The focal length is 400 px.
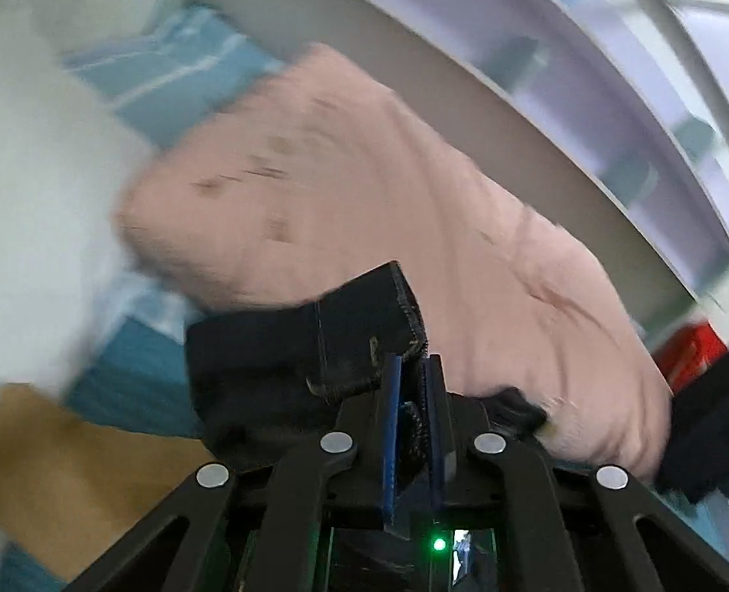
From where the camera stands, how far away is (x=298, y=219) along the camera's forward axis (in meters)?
0.368

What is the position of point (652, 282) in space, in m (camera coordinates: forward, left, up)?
(1.113, -0.991, 0.029)

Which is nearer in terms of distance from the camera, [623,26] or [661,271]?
[623,26]

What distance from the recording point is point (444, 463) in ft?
0.249

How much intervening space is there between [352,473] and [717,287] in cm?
168.7

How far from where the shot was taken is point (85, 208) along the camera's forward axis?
29.6 centimetres

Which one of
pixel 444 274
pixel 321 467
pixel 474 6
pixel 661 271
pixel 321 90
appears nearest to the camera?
pixel 321 467

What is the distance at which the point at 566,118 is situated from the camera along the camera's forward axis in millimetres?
814

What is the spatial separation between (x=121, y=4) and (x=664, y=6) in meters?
1.302

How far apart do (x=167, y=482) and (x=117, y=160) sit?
0.308 m

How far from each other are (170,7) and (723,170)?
1737 millimetres

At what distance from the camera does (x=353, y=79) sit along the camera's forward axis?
569 mm

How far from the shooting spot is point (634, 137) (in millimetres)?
820

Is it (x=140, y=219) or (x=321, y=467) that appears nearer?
(x=321, y=467)

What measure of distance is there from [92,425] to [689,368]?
1873 mm

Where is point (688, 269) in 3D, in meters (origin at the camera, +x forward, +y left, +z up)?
(1.072, -1.153, 0.075)

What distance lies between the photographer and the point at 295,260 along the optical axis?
1.189ft

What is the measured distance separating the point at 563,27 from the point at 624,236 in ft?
2.141

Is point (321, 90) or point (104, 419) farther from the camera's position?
point (321, 90)

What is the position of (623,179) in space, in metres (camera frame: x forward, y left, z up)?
(0.862, -0.688, 0.307)

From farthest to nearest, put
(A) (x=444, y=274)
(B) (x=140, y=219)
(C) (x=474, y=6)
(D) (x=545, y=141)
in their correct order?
1. (D) (x=545, y=141)
2. (C) (x=474, y=6)
3. (A) (x=444, y=274)
4. (B) (x=140, y=219)

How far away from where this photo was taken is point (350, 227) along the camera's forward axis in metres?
0.393

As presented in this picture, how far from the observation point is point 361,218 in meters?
0.404
